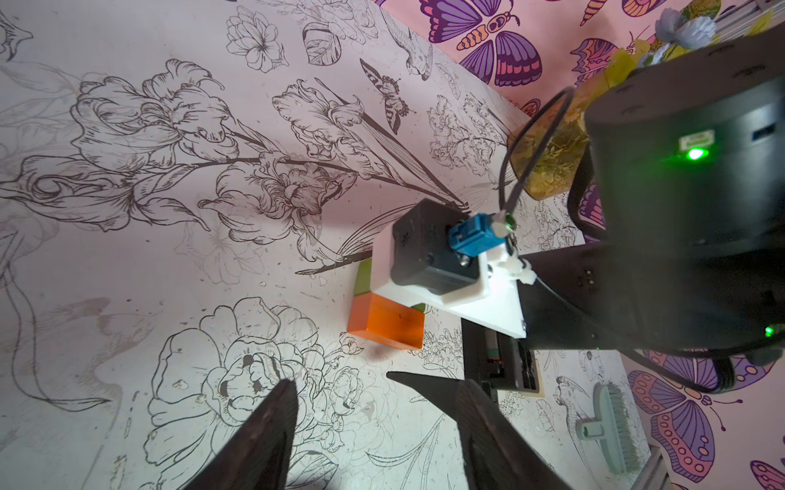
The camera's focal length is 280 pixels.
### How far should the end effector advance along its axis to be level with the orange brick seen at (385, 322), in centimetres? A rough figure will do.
11 centimetres

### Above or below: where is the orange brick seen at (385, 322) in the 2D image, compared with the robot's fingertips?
above

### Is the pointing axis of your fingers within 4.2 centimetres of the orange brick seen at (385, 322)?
no

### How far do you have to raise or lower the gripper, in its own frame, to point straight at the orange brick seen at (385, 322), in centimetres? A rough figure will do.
7 centimetres down

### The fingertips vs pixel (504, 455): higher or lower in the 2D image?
higher

